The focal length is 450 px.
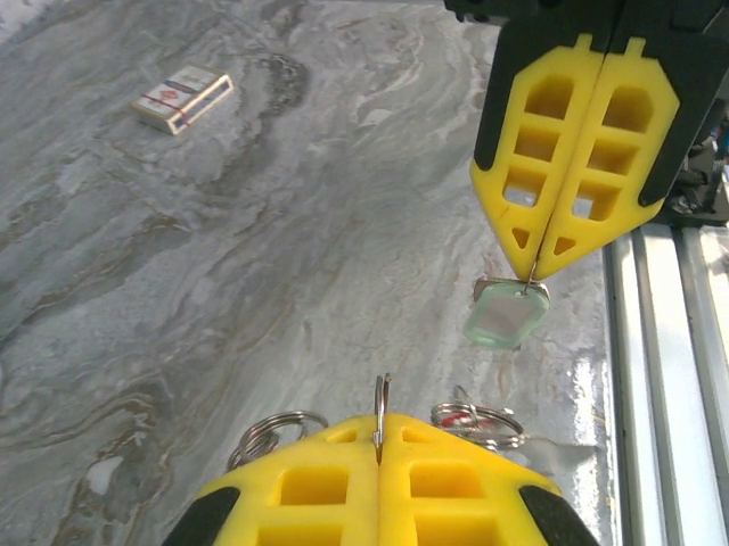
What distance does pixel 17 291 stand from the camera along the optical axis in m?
0.348

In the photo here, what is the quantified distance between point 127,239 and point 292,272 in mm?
149

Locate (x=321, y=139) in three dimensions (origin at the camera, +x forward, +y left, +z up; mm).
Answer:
(423, 46, 127)

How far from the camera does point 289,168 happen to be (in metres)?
0.403

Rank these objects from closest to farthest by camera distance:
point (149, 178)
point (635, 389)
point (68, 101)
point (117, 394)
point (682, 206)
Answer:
point (635, 389) → point (117, 394) → point (682, 206) → point (149, 178) → point (68, 101)

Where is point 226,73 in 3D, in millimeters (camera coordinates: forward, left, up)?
(498, 162, 225)

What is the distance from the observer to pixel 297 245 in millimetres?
354

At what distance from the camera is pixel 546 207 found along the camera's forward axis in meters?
0.123

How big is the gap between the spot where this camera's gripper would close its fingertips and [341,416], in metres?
0.189

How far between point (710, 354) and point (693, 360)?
12 millimetres

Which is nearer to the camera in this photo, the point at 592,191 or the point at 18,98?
the point at 592,191

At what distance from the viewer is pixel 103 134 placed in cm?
45.2

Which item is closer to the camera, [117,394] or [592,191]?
[592,191]

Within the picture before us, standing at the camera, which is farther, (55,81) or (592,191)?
(55,81)

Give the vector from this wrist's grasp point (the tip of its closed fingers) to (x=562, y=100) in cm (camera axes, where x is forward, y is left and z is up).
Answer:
(2.6, -5.0, 8.1)

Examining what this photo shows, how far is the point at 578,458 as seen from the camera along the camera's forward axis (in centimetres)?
25.2

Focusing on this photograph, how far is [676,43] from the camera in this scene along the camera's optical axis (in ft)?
0.331

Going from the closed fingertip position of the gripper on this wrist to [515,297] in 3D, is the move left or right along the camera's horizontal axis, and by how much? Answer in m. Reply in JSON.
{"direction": "right", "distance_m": 0.044}

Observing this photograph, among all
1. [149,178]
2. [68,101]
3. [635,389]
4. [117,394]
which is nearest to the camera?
[635,389]

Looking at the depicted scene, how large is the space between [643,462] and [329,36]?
1.693ft

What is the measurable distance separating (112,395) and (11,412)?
0.066m

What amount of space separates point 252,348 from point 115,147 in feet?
0.919

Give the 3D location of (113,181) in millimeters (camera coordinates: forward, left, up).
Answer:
(411, 238, 86)

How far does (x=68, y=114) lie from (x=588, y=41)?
541mm

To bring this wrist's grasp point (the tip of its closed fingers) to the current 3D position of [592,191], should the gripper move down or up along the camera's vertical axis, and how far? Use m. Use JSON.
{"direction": "up", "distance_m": 0.058}

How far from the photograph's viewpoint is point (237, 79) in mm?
489

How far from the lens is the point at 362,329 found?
12.14 inches
